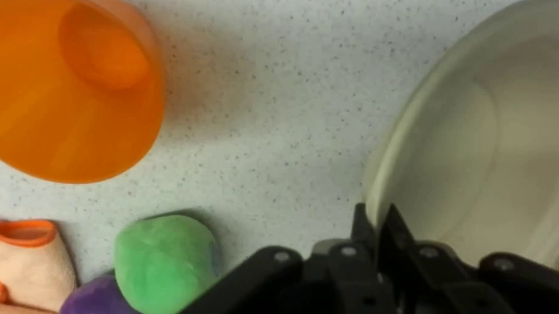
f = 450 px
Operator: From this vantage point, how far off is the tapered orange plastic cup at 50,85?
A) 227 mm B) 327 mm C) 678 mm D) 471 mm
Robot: A)
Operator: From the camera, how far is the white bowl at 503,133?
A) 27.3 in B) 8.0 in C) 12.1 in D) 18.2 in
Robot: B)
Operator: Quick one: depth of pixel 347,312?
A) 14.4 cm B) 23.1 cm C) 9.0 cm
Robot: C)
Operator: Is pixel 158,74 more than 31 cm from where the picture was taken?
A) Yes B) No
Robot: B)
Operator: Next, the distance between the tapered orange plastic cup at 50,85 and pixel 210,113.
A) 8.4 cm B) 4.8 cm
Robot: A)
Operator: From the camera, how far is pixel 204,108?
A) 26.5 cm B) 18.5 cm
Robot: A)
